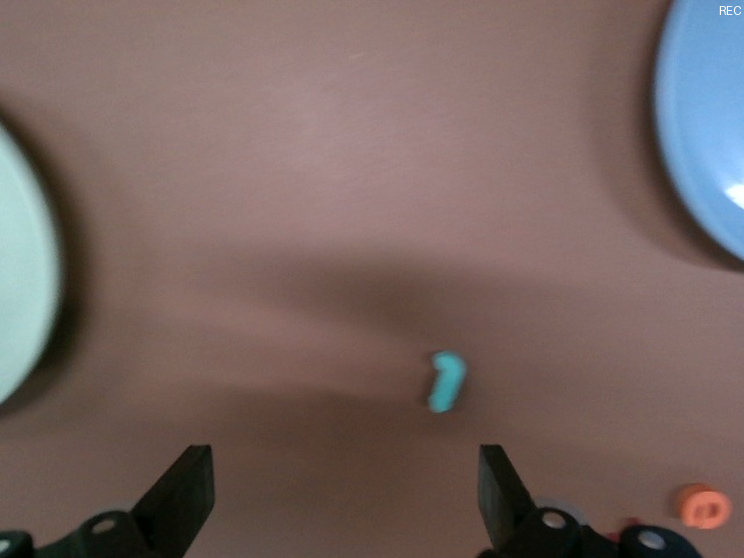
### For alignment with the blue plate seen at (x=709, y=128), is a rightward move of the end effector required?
yes

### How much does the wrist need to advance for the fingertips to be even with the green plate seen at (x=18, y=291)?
~6.8 centimetres

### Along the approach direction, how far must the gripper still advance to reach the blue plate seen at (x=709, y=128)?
~7.0 centimetres

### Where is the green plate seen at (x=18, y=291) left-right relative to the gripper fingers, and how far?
17.2 centimetres left

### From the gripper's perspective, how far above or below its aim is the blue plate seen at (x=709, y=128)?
13.4 centimetres up

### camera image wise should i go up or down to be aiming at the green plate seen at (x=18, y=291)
up

